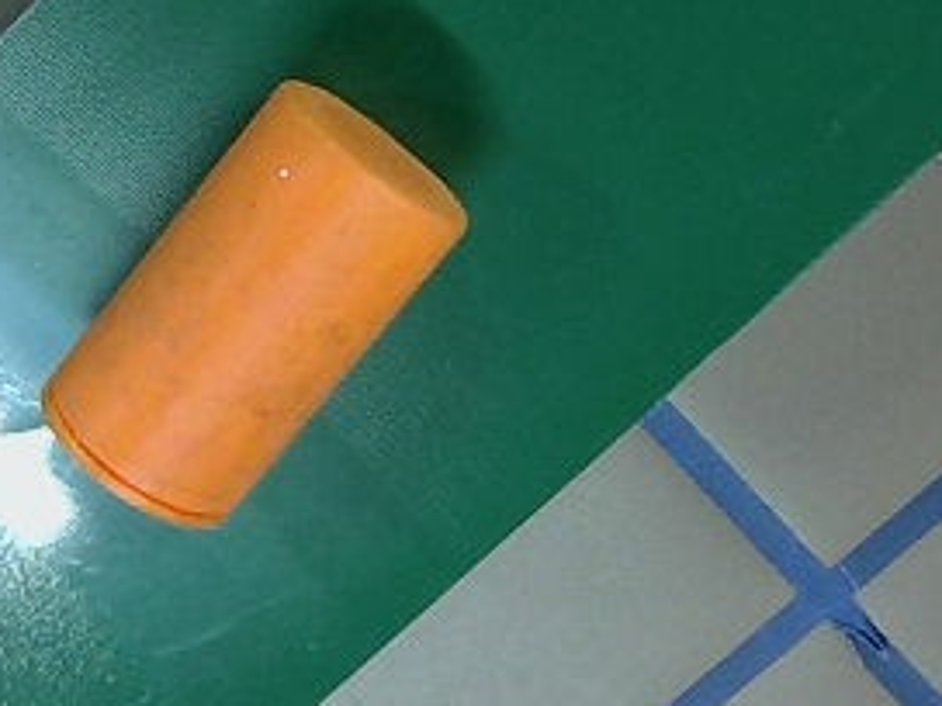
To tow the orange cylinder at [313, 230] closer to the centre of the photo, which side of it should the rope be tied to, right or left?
right
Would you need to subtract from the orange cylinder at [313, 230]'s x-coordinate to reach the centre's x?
no
